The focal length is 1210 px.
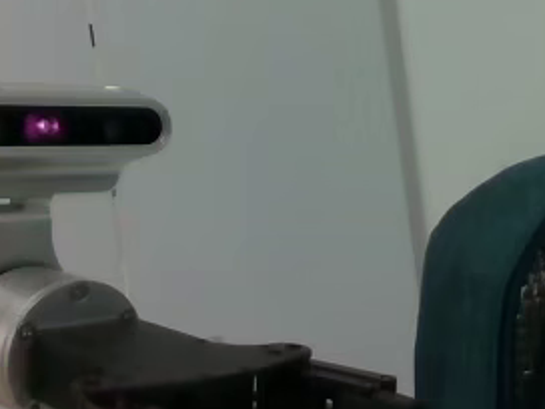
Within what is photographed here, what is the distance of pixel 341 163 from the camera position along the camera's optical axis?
1.409 meters

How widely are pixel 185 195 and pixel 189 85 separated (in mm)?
125

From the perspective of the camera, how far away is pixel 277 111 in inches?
55.14

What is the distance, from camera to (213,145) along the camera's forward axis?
1.399 meters

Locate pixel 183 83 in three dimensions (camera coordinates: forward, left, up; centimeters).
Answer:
(139.0, 10.1, 13.8)

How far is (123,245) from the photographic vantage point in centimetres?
140.0

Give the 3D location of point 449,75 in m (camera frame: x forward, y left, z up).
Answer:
(1.254, -0.185, 0.135)

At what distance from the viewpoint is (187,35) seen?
4.548ft

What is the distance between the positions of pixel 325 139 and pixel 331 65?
8.7 cm

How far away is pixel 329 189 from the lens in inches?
55.54

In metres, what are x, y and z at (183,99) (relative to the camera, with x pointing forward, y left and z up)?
(1.392, 0.101, 0.120)

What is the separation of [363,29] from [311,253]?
268 mm

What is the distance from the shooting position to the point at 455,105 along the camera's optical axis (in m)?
1.254

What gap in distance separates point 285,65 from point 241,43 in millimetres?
56

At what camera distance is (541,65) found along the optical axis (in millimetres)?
1072

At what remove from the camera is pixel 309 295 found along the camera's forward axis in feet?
4.655

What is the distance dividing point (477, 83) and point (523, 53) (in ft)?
0.336
